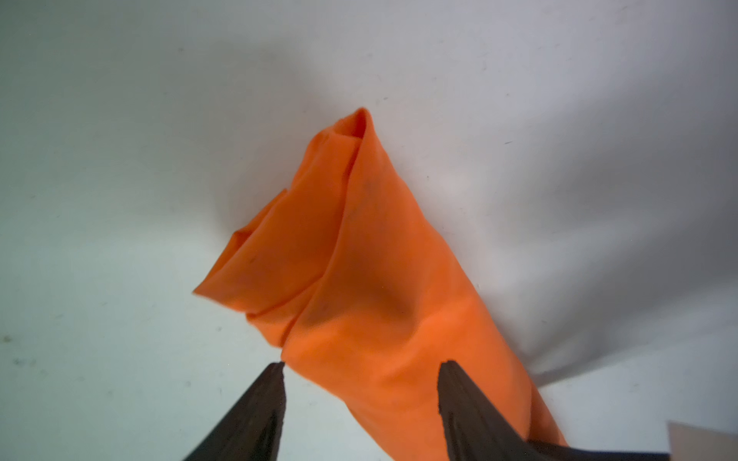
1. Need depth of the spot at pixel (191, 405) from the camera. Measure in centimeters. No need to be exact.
17
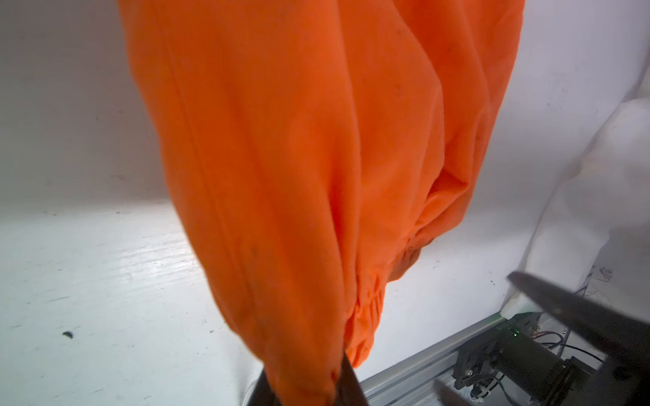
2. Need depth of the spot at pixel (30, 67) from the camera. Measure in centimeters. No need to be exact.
9
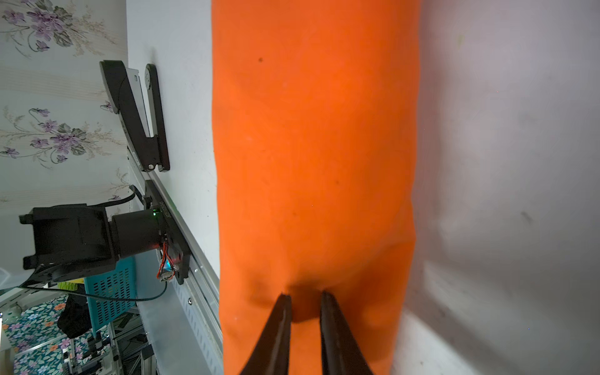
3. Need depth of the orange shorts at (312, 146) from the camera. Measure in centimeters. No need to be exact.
8
